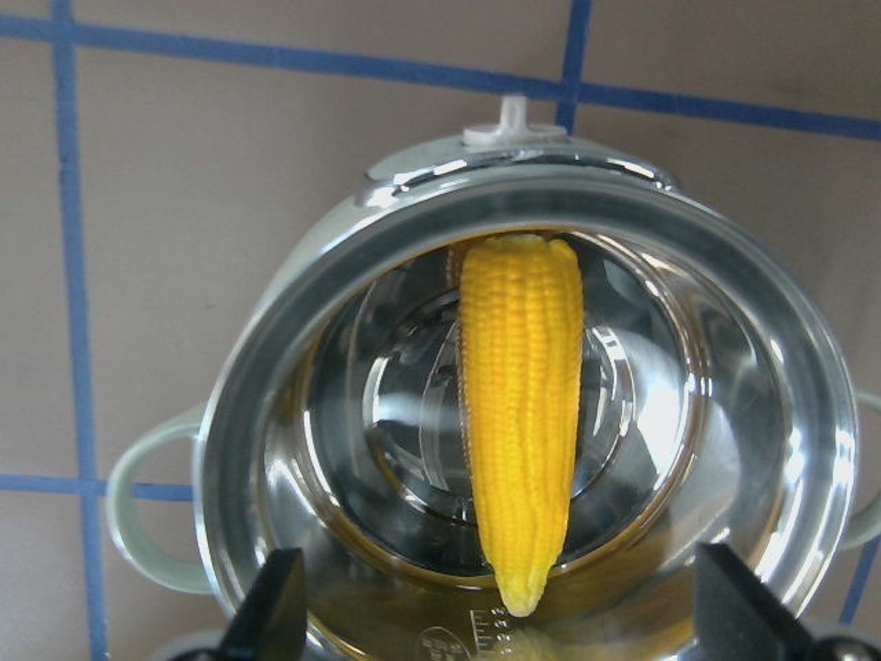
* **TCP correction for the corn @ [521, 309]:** right: 16 millimeters; up: 58 millimeters
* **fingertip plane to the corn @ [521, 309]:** 85 millimeters
